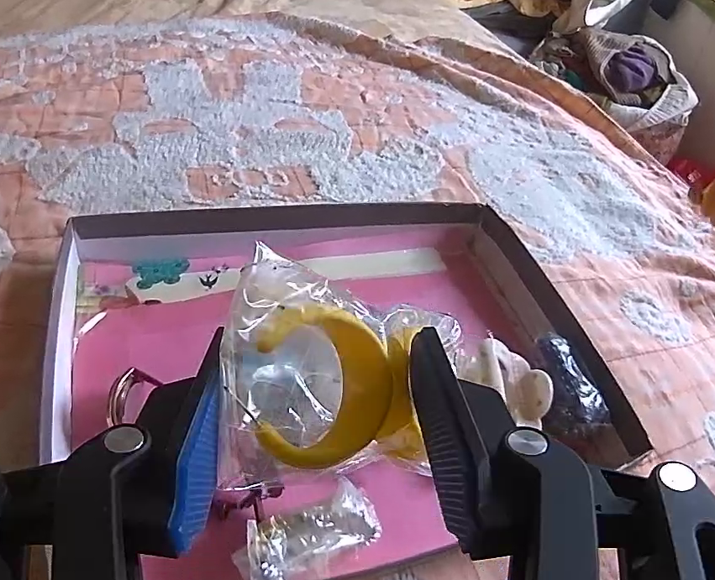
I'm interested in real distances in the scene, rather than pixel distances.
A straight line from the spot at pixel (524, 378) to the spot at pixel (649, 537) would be 22.7 centimeters long.
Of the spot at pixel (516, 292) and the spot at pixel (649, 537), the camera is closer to the spot at pixel (649, 537).
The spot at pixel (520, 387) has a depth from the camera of 28.3 centimeters.
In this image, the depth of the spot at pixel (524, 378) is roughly 28.6 centimeters.
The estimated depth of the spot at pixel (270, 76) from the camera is 54.7 centimeters.
